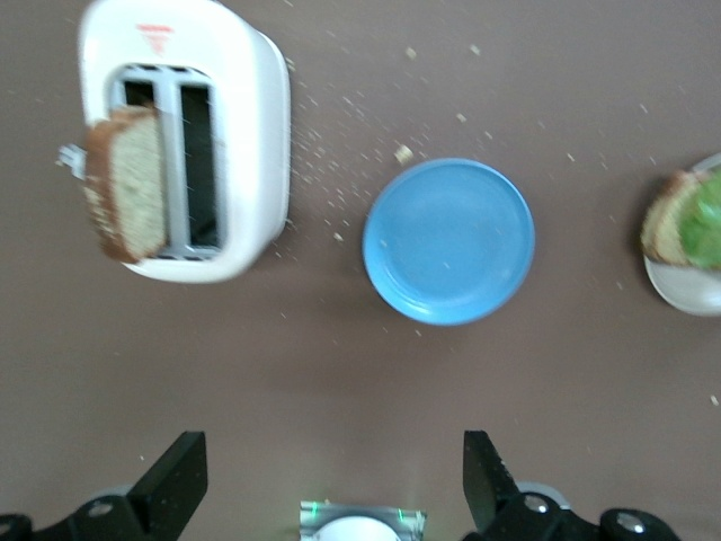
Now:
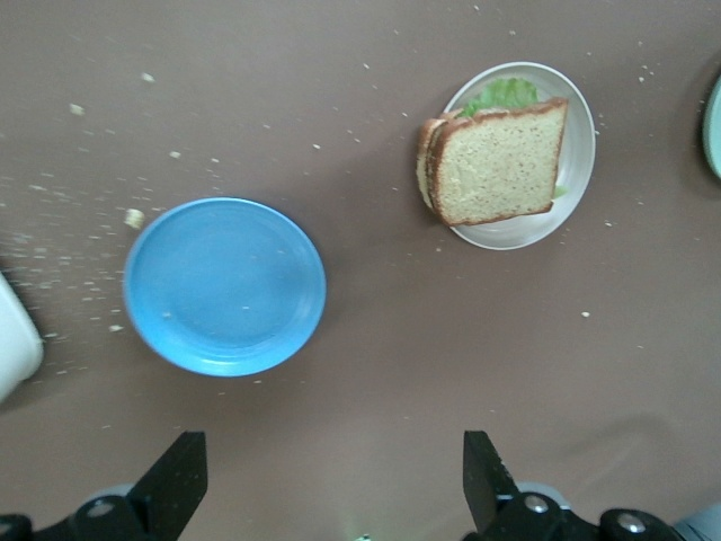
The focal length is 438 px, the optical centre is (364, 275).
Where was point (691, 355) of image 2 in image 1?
out of view
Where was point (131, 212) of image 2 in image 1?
[403, 148]
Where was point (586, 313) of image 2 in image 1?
[715, 400]
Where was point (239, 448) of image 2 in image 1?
[370, 382]
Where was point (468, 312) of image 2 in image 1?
[614, 351]
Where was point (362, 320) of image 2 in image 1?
[526, 318]
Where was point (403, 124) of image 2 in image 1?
[647, 168]
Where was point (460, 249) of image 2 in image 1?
[636, 293]
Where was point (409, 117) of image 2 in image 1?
[654, 164]
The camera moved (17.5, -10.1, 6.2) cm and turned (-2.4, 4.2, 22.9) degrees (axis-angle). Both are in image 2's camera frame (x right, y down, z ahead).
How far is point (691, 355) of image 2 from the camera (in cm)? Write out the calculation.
In image 1: out of view, so can't triangulate
Depth by eye ≈ 66.8 cm
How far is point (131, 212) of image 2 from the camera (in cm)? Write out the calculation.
In image 1: (403, 148)
Lens distortion: small
Corrected for the turn = (403, 148) rotated by (2.4, -4.2, -22.9) degrees = (315, 129)
Parallax in x = 315 - 131 = 184 px
Pixels from centre = 315 - 364 = -49 px
Depth = (focal length × move right - pixels from centre × move ahead) / parallax = (438 × 17.5 - (-49) × 6.2) / 184 = (7665 - (-303.8)) / 184 = 7968.8 / 184 = 43.3 cm
